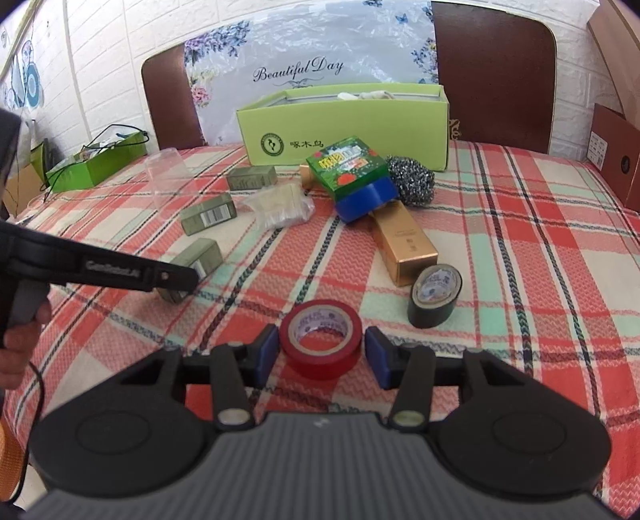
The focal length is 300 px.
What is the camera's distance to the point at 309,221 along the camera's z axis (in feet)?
0.930

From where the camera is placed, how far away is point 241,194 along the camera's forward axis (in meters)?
0.355

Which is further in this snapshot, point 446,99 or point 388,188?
point 446,99

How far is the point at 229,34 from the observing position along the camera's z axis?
0.422 meters

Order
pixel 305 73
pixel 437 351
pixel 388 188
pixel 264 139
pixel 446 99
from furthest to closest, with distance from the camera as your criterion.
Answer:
pixel 305 73 → pixel 264 139 → pixel 446 99 → pixel 388 188 → pixel 437 351

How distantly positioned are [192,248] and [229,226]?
7.3 cm

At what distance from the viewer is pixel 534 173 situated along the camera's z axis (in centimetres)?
31.6

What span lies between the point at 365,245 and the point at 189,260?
0.145m

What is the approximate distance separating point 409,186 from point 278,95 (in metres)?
0.327

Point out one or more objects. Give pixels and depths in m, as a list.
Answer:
- gold carton (402, 246): 0.205 m
- blue tape roll (366, 202): 0.237 m
- steel scourer (412, 180): 0.272 m
- black tape roll (433, 294): 0.177 m
- red tape roll (321, 338): 0.160 m
- green printed box (345, 168): 0.274 m

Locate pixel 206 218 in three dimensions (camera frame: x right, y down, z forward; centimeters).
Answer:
(-12.3, -4.6, 29.9)

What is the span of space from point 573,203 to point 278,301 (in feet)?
1.156

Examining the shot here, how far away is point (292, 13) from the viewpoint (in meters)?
0.377

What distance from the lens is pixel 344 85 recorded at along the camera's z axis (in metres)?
0.437

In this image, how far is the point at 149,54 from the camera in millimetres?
498

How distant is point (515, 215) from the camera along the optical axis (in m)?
0.256

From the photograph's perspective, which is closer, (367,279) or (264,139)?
(367,279)

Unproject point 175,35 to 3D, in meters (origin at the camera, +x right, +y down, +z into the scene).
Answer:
(-0.324, -0.502, 0.457)
